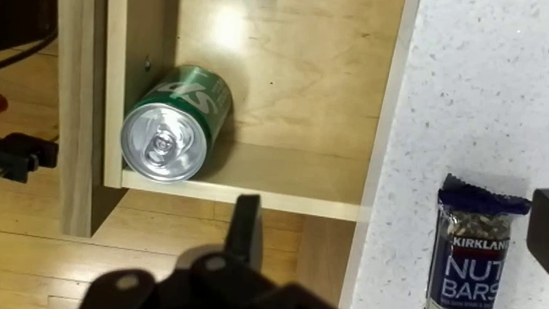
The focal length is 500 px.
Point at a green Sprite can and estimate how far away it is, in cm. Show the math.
Pixel: (175, 122)
Edge pixels: (137, 103), (213, 142)
Size in pixels = sqrt((213 - 137)^2 + (142 - 103)^2) = 85 px
Physical size ≈ 5.1 cm
Depth = focal length * physical size / size in pixels = 500 * 5.1 / 85 = 30.0 cm
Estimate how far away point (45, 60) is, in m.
1.10
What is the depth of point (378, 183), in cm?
26.5
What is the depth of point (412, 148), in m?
0.26
